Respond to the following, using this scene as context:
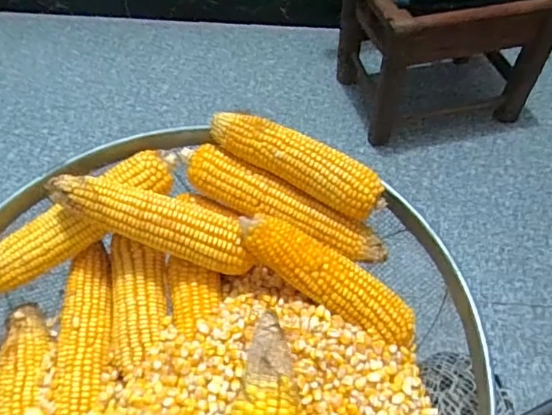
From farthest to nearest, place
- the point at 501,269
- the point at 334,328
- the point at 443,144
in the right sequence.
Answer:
the point at 443,144
the point at 501,269
the point at 334,328

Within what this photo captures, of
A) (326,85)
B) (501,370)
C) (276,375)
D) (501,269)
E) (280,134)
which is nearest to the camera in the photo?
(276,375)

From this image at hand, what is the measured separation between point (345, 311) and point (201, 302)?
0.144m

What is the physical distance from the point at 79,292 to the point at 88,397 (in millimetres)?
107

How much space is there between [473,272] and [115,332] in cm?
68.7

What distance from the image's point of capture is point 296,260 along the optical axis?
0.468 metres

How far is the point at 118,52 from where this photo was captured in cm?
128.3

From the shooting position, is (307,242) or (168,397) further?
(307,242)

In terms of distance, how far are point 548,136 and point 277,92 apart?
0.625m

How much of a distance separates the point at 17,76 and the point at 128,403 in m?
1.053

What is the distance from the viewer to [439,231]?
0.981m

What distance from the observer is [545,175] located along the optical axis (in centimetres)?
105.6

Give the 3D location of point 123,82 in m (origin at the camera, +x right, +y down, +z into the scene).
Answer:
(-0.372, -0.304, 1.216)

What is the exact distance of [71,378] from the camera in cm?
46.1

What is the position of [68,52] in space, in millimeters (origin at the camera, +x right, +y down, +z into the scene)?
(-533, -398, 1277)

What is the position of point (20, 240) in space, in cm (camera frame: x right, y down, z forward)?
(-25.5, 3.3, 49.6)

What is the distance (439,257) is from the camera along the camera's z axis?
1.581ft

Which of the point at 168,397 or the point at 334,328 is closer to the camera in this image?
the point at 168,397

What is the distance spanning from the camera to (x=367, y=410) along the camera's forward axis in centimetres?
42.9

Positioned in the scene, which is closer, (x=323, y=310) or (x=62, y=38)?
(x=323, y=310)

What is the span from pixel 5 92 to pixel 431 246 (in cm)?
110.8

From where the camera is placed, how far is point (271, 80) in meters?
1.232

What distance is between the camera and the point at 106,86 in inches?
47.56
